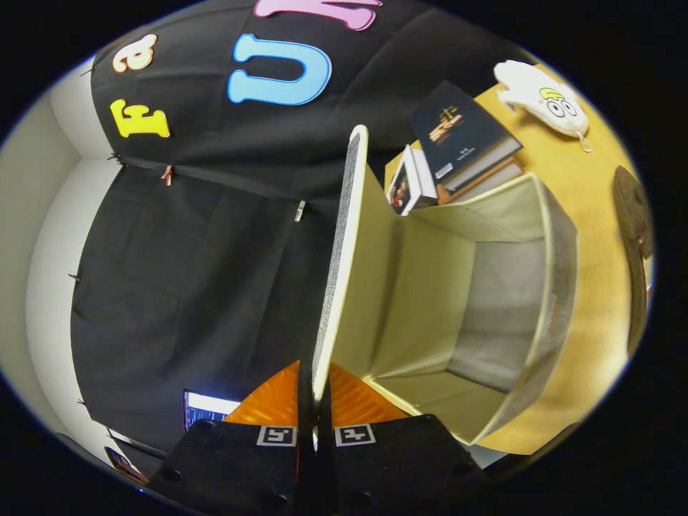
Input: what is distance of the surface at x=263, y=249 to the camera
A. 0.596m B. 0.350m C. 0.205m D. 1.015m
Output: D
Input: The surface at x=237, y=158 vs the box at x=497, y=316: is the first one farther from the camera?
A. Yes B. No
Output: A
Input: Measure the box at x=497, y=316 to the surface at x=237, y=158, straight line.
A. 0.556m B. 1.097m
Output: B
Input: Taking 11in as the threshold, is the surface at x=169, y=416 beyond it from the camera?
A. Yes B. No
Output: A
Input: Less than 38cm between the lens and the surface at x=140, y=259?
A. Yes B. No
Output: B
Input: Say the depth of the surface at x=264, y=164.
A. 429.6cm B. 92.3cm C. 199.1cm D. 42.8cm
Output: B
